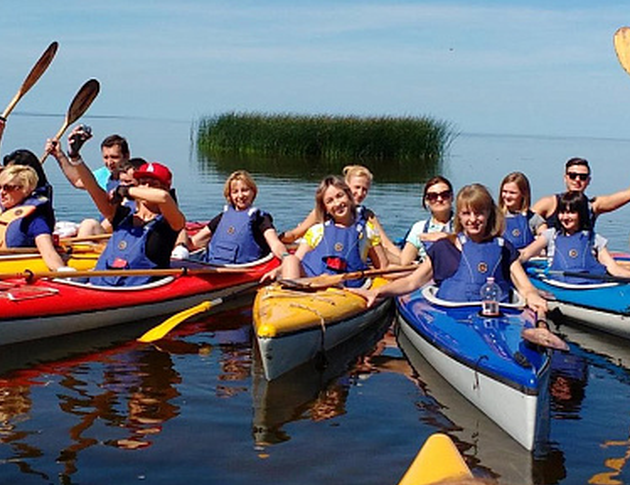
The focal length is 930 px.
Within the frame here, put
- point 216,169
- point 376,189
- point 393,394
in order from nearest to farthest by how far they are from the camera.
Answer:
1. point 393,394
2. point 376,189
3. point 216,169

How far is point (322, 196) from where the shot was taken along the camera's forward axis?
8.50m

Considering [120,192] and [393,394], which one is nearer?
[393,394]

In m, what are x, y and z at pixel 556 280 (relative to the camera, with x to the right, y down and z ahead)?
(2.46, 0.38, 9.43)

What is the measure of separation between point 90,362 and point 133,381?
0.64 metres

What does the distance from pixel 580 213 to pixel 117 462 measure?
5730 millimetres

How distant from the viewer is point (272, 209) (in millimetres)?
18412

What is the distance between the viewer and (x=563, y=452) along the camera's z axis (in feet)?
18.3

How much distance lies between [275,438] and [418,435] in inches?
35.1

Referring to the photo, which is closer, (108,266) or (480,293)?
(480,293)

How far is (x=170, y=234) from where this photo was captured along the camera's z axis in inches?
342

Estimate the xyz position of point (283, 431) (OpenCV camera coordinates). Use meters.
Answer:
(-0.19, 1.16, 5.82)

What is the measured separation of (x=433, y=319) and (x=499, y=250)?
0.71 m

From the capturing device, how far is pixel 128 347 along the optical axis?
784 cm

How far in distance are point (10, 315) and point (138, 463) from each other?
2616 mm

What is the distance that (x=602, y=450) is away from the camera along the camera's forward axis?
5637mm

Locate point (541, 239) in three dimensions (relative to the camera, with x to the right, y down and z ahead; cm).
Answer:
(231, -3, 940)

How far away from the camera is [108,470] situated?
16.5ft

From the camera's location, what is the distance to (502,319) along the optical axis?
660cm

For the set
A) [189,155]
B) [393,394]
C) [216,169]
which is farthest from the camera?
[189,155]

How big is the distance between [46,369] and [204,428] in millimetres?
1817

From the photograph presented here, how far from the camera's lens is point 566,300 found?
9157mm

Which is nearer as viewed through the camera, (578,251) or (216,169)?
(578,251)
